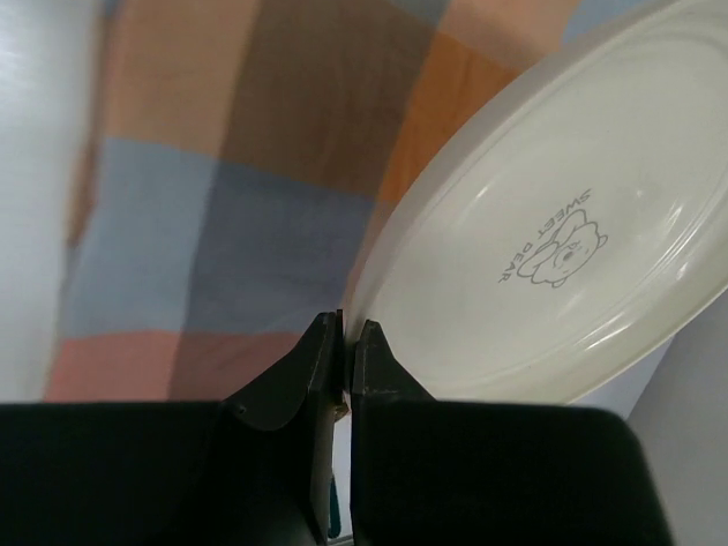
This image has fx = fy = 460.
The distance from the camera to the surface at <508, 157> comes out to 137 mm.
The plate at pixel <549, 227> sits 173 mm from the camera.
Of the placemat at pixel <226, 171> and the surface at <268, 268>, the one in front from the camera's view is the placemat at pixel <226, 171>.
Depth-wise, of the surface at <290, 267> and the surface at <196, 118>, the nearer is the surface at <196, 118>.
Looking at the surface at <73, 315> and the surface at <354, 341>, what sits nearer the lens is the surface at <354, 341>.
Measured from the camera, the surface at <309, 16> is 229 mm away.
